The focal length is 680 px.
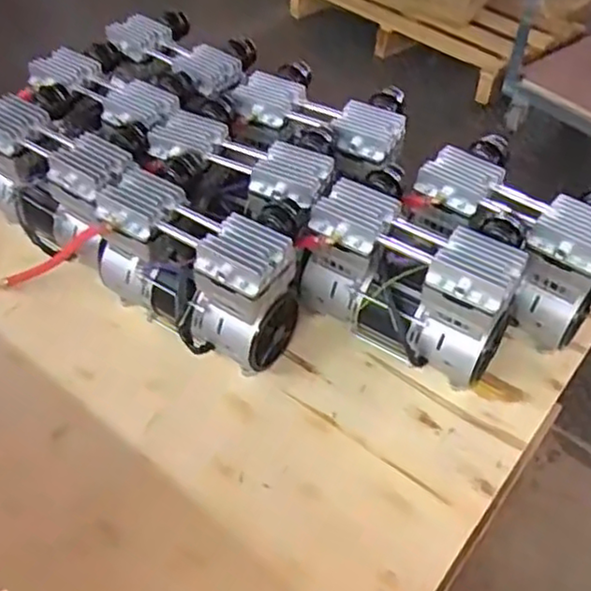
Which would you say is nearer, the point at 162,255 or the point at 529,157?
the point at 162,255

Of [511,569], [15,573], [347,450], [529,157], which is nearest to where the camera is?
[15,573]

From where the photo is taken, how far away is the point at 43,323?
44.81 inches

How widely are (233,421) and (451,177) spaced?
48.7cm

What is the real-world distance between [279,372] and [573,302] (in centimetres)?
43.6

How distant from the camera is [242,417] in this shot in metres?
0.96

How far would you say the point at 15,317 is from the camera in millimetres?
1126

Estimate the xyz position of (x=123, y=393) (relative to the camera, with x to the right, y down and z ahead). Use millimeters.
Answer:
(-243, 138, 951)

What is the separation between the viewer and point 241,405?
98.0 cm

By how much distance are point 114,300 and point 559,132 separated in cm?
171.4

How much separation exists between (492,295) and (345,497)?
0.33 m

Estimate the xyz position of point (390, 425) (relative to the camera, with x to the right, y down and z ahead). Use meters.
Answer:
(0.135, 0.186, 0.971)

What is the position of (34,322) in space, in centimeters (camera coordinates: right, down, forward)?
(-44.0, 4.6, 113.5)

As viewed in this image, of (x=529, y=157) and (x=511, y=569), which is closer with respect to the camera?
(x=511, y=569)

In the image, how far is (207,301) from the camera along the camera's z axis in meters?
0.96

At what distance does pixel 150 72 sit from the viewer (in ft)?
4.55

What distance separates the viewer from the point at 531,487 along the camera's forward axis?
52.28 inches

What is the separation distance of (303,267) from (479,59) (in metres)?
1.64

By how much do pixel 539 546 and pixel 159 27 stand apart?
1232 mm

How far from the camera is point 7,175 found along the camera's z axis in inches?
45.83

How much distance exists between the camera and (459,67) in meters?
2.38

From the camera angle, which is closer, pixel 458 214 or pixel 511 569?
pixel 458 214

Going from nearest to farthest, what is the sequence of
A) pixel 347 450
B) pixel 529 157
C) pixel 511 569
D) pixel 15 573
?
pixel 15 573
pixel 347 450
pixel 511 569
pixel 529 157
